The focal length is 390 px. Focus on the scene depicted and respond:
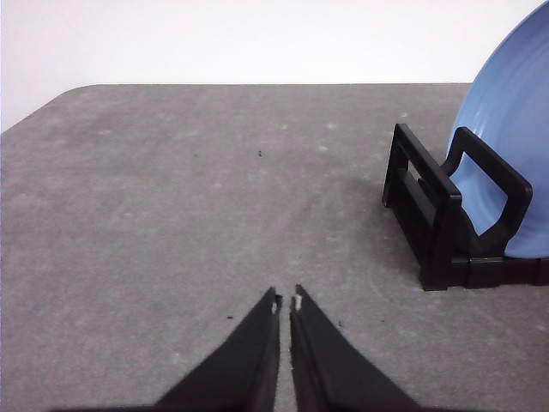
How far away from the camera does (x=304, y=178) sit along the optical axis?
415 mm

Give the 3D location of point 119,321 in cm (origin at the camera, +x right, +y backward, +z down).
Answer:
(-10.8, -25.6, 7.6)

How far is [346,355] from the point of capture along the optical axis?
0.084 meters

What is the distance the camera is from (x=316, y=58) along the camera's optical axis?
67.4cm

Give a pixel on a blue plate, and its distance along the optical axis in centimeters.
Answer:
(515, 129), 33.0 centimeters

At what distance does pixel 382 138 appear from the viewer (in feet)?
1.642

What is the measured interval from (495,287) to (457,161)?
0.111 m

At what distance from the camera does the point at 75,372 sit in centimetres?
22.5

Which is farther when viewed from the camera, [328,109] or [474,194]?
[328,109]

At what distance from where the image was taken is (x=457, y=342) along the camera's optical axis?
0.794ft

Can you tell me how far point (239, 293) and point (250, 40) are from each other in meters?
0.511

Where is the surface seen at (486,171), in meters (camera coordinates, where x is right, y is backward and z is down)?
(0.149, -0.290, -0.025)

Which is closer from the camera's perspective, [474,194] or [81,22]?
[474,194]

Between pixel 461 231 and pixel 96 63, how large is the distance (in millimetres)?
654

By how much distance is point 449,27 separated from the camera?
64.5cm

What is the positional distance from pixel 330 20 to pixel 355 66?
88 millimetres

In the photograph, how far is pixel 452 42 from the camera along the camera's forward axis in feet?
2.157

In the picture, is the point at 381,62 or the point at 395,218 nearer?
the point at 395,218
